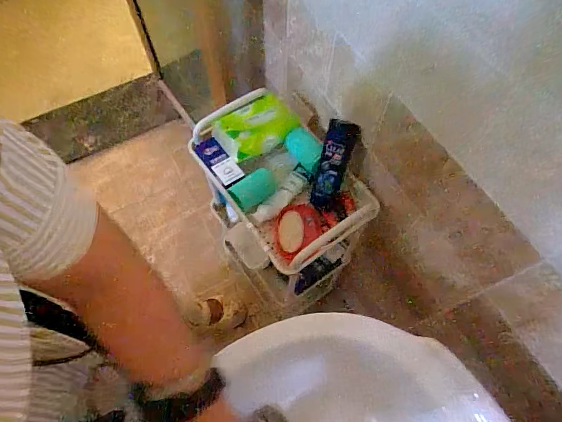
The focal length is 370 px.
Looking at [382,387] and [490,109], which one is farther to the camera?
[490,109]

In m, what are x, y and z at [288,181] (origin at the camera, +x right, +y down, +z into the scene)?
(0.017, -0.062, 0.792)

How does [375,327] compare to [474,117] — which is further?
[474,117]

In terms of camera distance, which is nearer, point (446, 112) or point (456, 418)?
point (456, 418)

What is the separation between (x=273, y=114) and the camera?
769 millimetres

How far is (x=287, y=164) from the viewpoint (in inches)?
31.88

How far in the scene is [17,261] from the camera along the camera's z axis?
9.84 inches

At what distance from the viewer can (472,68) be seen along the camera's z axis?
55.0cm

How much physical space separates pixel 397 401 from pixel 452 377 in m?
0.08

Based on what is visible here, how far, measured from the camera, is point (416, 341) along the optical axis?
0.53 metres

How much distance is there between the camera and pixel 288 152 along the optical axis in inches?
31.74

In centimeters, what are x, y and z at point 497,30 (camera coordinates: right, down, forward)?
(28.5, -23.7, 49.1)

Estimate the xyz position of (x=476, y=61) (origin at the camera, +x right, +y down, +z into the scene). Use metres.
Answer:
(0.282, -0.215, 0.538)

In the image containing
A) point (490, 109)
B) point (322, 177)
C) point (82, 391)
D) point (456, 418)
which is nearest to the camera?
point (82, 391)

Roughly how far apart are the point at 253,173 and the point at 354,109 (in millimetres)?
255

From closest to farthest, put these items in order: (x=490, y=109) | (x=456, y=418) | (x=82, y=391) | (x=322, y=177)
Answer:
(x=82, y=391), (x=456, y=418), (x=490, y=109), (x=322, y=177)

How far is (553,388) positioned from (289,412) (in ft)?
1.21

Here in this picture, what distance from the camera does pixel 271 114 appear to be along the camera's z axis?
76.8cm

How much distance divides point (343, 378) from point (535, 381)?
0.28 metres

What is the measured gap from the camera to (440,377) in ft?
1.67

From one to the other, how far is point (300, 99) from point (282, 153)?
0.385 ft

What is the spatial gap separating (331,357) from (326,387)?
0.137 feet

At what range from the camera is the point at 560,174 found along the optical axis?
60.8 centimetres
